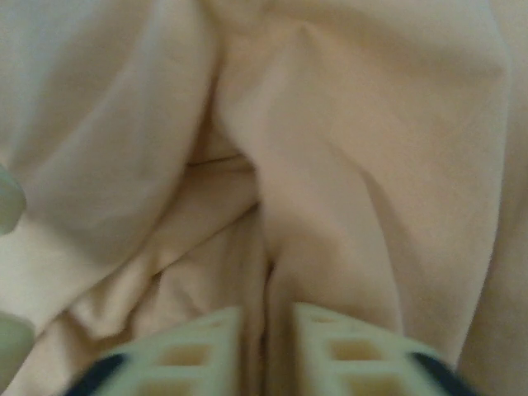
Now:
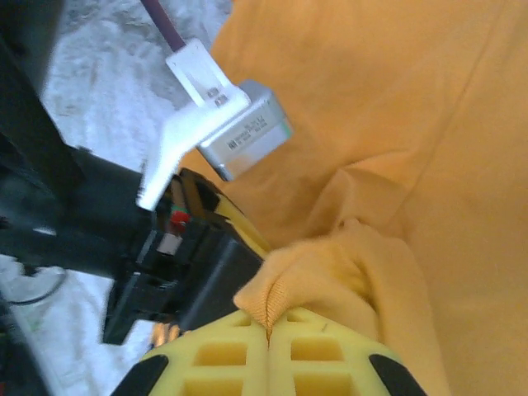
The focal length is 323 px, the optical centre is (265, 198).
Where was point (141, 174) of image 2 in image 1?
out of view
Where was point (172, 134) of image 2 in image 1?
moved
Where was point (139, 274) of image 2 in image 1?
out of view
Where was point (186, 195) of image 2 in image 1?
out of view
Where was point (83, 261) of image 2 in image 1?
moved
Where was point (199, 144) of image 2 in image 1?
moved
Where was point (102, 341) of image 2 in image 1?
moved
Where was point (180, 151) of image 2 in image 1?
moved
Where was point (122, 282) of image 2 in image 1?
moved
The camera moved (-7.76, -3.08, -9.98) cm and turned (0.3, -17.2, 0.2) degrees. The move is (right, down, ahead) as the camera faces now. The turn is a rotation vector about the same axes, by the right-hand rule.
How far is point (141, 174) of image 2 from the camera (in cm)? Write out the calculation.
Same point in image 1: out of view, so can't triangulate
Estimated depth ≈ 16.9 cm
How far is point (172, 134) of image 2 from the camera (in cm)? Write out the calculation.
Same point in image 1: it moved, so can't triangulate
Estimated depth ≈ 14.4 cm
